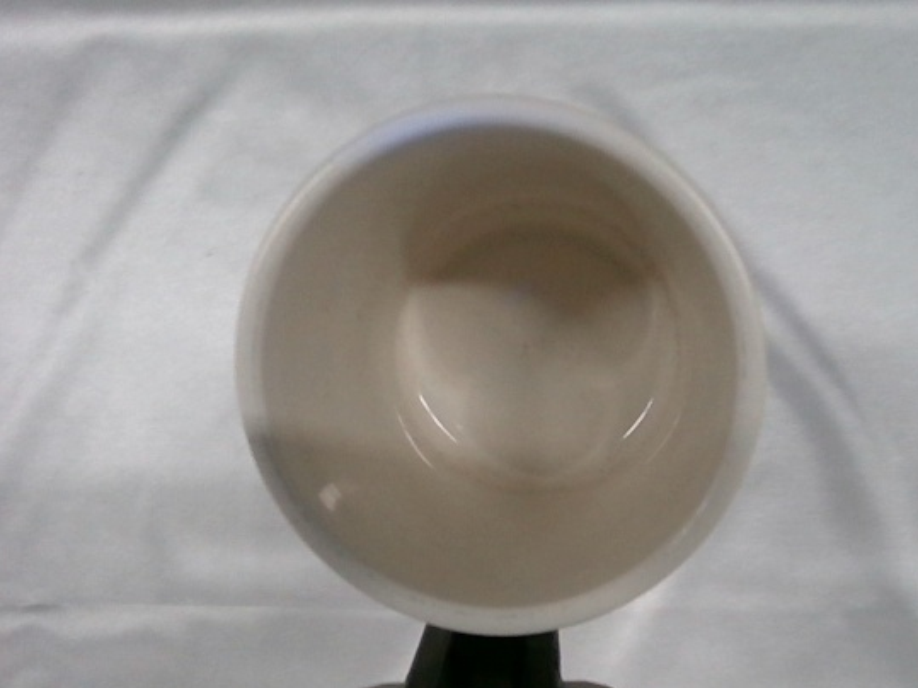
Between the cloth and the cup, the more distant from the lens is the cloth.
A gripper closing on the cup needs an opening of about 0.108 meters.
